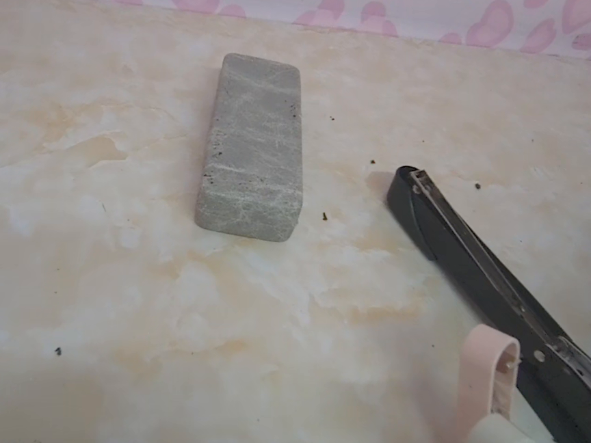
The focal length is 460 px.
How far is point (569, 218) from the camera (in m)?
0.377
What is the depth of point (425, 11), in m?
0.565
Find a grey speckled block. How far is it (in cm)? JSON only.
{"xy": [248, 202], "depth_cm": 28.2}
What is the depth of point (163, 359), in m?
0.242
